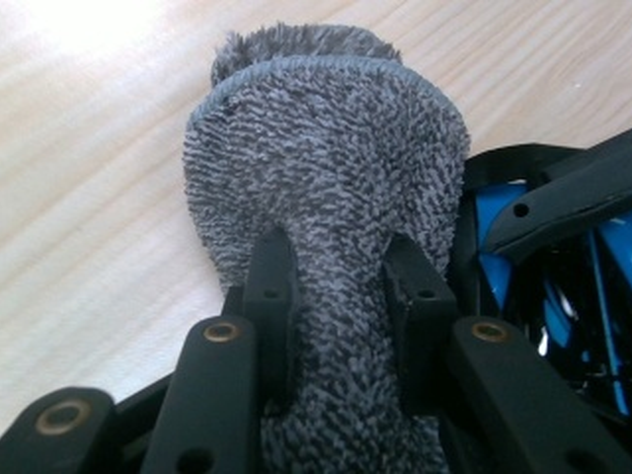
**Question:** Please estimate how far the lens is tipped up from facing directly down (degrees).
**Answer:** around 22°

